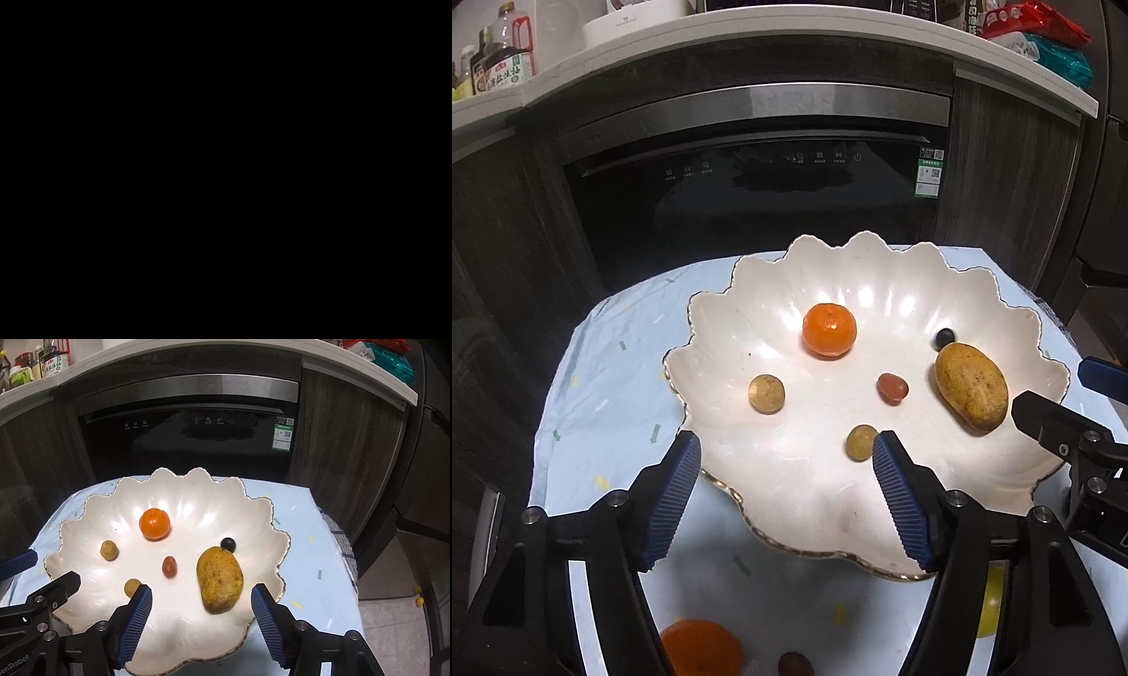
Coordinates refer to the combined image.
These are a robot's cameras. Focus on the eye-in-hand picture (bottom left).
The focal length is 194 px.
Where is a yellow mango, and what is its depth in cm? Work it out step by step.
Pixel: (220, 579)
Opposite edges: (198, 580), (242, 572)
Apparent size = sqrt((242 - 198)^2 + (580 - 572)^2) = 45 px
Physical size: about 4.7 cm
Distance = focal length * physical size / apparent size = 194 * 4.7 / 45 = 20.3 cm
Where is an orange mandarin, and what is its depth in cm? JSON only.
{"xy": [153, 523], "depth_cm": 25.7}
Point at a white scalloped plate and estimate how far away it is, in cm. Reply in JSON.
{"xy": [198, 646], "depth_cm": 15.0}
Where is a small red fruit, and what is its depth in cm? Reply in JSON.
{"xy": [169, 567], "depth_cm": 22.4}
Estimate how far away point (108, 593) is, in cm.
21.5
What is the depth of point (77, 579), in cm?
13.1
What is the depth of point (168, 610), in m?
0.20
